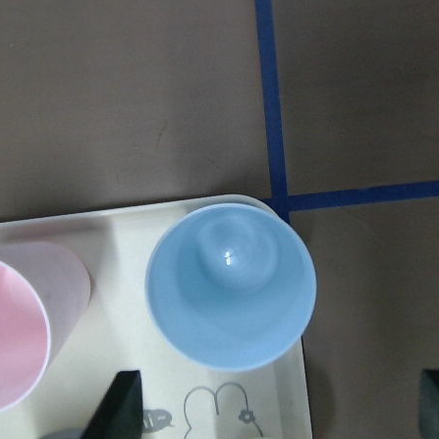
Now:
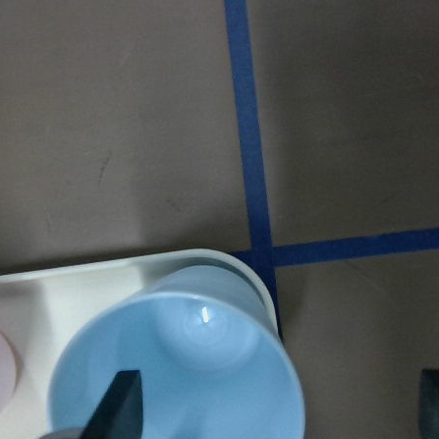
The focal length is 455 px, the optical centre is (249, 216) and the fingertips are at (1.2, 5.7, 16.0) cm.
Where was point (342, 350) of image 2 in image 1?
[340, 276]
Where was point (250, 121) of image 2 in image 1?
[273, 100]
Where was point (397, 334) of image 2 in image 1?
[381, 264]
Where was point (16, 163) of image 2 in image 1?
[94, 128]
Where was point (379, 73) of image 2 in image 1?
[370, 64]
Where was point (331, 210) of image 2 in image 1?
[332, 168]
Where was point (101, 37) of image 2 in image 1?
[161, 33]
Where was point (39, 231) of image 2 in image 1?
[110, 180]
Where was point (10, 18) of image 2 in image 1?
[91, 15]
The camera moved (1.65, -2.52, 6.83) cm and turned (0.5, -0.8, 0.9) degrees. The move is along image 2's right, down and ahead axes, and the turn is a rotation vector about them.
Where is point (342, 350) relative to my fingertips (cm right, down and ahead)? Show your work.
Same point in image 1: (340, 276)
Lens distortion: small
With the camera's turn undone = (340, 276) rotated by (-0.5, 0.8, -0.9) degrees = (348, 279)
Shift in y = 279 - 350 = -71 px
Pixels from centre = 279 - 216 = 63 px
Depth = (focal length * move down - pixels from centre * move ahead) / shift = (455 * (-2.52) - 63 * 6.83) / (-71) = (-1146.6 - 430.29) / (-71) = -1576.89 / (-71) = 22.2 cm
Right of the camera = (x - centre x) * depth / focal length = (342 - 249) * 22.2 / 455 = 4.5 cm
Down from the camera = (y - centre y) * depth / focal length = (350 - 216) * 22.2 / 455 = 6.5 cm
From the fingertips = (right, down, depth) - fingertips = (4.5, 6.5, 22.2) - (1.2, 5.7, 16.0) = (3.3, 0.8, 6.2) cm
Between the fingers? no
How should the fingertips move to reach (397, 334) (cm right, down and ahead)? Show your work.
Same point in image 1: (381, 264)
Lens distortion: small
With the camera's turn undone = (381, 264) rotated by (-0.5, 0.8, -0.9) degrees = (389, 266)
Shift in y = 266 - 334 = -68 px
Pixels from centre = 266 - 216 = 50 px
Depth = (focal length * move down - pixels from centre * move ahead) / shift = (455 * (-2.52) - 50 * 6.83) / (-68) = (-1146.6 - 341.5) / (-68) = -1488.1 / (-68) = 21.9 cm
Right of the camera = (x - centre x) * depth / focal length = (397 - 249) * 21.9 / 455 = 7.1 cm
Down from the camera = (y - centre y) * depth / focal length = (334 - 216) * 21.9 / 455 = 5.7 cm
From the fingertips = (right, down, depth) - fingertips = (7.1, 5.7, 21.9) - (1.2, 5.7, 16.0) = (5.9, 0.0, 5.9) cm
Between the fingers? no
